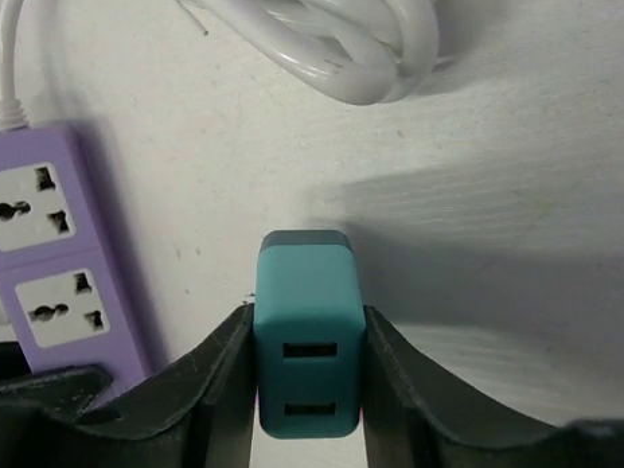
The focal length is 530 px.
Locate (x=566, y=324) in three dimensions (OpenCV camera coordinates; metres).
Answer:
(0.063, 0.022, 0.129)

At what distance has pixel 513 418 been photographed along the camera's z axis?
0.240 ft

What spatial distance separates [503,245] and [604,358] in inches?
1.41

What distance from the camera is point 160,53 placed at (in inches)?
7.46

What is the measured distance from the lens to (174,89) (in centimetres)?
19.2

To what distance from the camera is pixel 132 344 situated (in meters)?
0.247

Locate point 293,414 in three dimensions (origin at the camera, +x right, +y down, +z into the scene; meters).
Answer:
(-0.005, 0.046, 0.132)

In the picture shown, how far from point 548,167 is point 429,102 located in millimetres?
32

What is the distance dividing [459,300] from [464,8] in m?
0.074

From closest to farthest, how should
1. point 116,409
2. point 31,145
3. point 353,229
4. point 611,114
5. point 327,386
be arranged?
point 116,409, point 611,114, point 327,386, point 353,229, point 31,145

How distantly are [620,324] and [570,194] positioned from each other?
1.29 inches

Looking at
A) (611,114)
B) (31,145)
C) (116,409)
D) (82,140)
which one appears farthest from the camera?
(82,140)

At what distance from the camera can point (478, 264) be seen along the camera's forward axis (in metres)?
0.139

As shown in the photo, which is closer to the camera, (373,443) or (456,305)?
(373,443)

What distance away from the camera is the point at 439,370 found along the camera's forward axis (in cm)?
9.5

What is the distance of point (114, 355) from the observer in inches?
9.72

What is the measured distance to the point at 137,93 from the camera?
0.680 ft

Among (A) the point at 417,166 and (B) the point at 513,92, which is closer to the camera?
(B) the point at 513,92

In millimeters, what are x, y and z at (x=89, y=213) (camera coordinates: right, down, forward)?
(-94, -9, 224)

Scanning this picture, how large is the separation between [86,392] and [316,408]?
0.160 m

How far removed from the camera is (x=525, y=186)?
0.404 feet

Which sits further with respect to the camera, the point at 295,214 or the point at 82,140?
the point at 82,140

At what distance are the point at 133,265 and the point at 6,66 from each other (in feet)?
0.335
